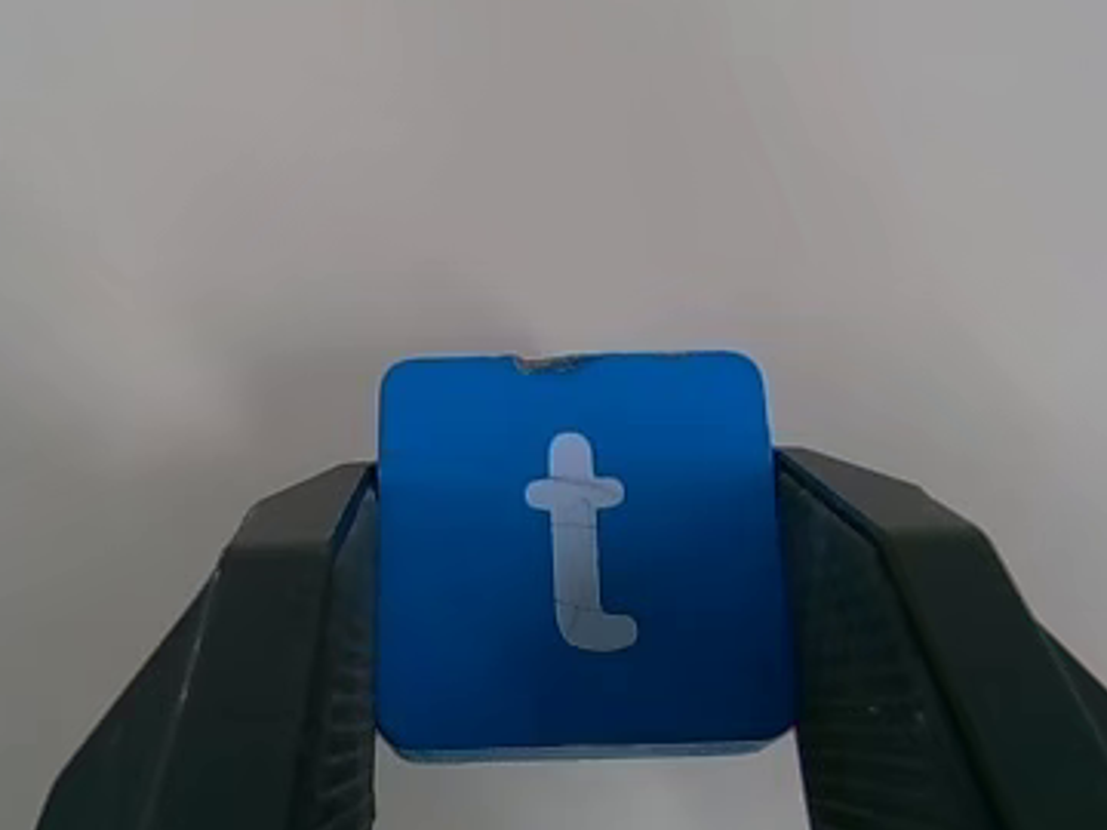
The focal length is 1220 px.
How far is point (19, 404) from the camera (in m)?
0.12
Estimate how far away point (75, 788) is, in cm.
6.5
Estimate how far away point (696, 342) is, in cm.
12.5
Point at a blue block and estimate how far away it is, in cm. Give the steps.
Position in the image: (579, 545)
Opposite edges: (578, 361), (587, 752)
Size in the image = sqrt((587 - 578)^2 + (752 - 361)^2) = 391 px
Actual size: about 3.1 cm
Distance from the camera = focal length * actual size / size in the image = 1220 * 3.1 / 391 = 9.7 cm
